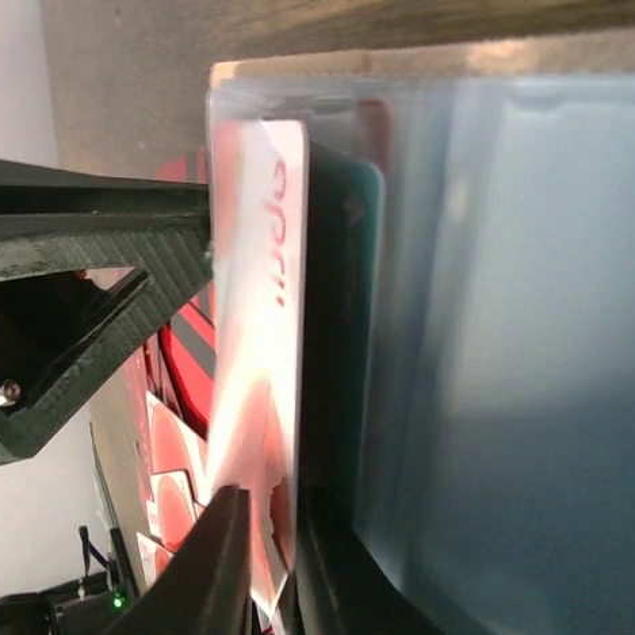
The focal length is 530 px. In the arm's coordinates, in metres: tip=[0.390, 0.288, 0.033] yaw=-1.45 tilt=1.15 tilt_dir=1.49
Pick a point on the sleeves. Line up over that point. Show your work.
Sleeves: pixel (535, 340)
Where the gripper would land: (270, 515)
Gap right in the image ≈ 0.038 m
Gap up in the image ≈ 0.042 m
Image right, in the arm's axes = (cos(yaw), sin(yaw)) = (cos(-1.45), sin(-1.45)) = (0.121, -0.993)
Image up, in the arm's axes = (-sin(yaw), cos(yaw)) = (0.993, 0.121)
Move = gap right * image right + gap up * image up = 0.038 * (0.121, -0.993) + 0.042 * (0.993, 0.121) = (0.046, -0.033) m
Goal = tip + move = (0.390, 0.288) + (0.046, -0.033) = (0.436, 0.255) m
Length of the move = sqrt(0.046^2 + (-0.033)^2) = 0.057 m
Lined up to begin with (within 0.02 m)? 0.057 >= 0.02, so no
